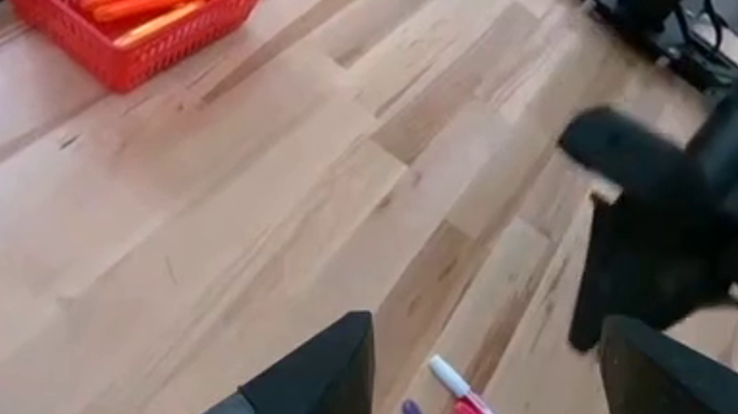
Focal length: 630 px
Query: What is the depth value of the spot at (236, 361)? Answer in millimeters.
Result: 359 mm.
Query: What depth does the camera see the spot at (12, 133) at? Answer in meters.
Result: 0.394 m.
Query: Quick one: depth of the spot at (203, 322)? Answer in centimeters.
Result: 36.6 cm.
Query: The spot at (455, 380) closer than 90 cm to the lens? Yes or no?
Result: Yes.
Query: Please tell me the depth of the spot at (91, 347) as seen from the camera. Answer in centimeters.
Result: 34.0 cm.
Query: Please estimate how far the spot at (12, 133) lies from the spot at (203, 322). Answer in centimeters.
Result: 16.0 cm.
